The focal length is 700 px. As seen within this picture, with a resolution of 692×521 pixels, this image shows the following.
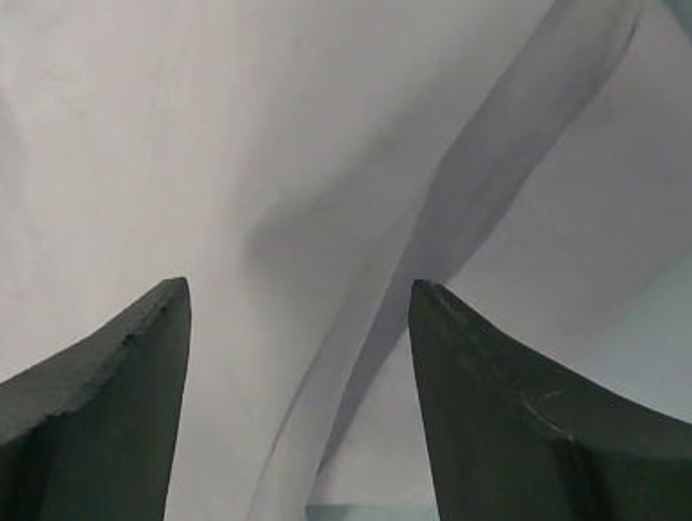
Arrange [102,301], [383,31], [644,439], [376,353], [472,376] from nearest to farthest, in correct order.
1. [644,439]
2. [472,376]
3. [383,31]
4. [376,353]
5. [102,301]

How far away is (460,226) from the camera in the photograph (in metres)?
0.188

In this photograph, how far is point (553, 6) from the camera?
17.1cm

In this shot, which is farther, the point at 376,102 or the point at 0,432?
the point at 376,102

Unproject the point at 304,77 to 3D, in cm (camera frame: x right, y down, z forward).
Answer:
(-1.1, -4.9, 18.3)

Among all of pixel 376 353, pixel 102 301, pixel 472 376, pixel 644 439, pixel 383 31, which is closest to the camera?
pixel 644 439

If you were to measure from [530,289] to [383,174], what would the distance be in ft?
0.171

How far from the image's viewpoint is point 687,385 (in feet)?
0.655

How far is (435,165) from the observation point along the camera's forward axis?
182 millimetres

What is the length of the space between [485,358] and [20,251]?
199mm

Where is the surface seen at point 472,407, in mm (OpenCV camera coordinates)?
(17, 19, 95)

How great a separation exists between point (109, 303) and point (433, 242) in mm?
117

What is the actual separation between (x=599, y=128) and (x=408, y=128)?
49 millimetres

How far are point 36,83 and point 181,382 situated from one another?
0.136 m

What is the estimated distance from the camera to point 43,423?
0.073 meters

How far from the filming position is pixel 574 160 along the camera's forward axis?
0.602ft

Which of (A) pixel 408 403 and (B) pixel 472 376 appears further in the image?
(A) pixel 408 403

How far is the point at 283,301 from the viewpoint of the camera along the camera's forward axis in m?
0.202

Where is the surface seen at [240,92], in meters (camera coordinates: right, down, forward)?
(-0.030, -0.047, 0.193)

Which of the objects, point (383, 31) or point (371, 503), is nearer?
point (383, 31)

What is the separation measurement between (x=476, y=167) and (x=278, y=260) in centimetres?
6.1

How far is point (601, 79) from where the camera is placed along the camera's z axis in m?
0.176

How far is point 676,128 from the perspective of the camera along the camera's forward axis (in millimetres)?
177
